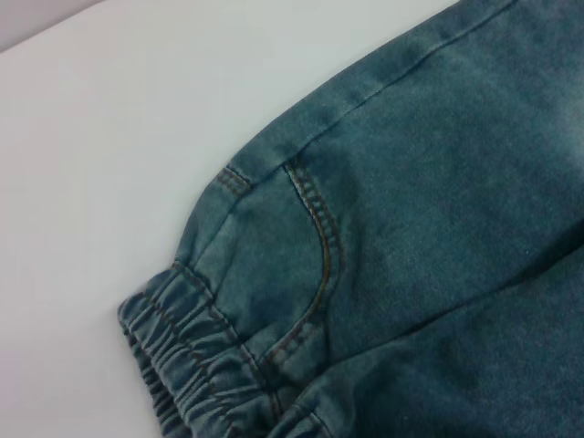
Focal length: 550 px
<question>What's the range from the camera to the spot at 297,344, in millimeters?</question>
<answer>About 274 mm.</answer>
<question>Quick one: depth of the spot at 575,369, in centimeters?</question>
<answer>About 25.3 cm.</answer>
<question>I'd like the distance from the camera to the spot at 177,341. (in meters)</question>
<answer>About 0.275 m.</answer>
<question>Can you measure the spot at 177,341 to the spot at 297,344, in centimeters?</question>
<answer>About 5.9 cm.</answer>
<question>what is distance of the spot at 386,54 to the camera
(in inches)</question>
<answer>About 12.6 in.</answer>
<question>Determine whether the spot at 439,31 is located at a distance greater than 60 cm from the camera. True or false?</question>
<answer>False.</answer>
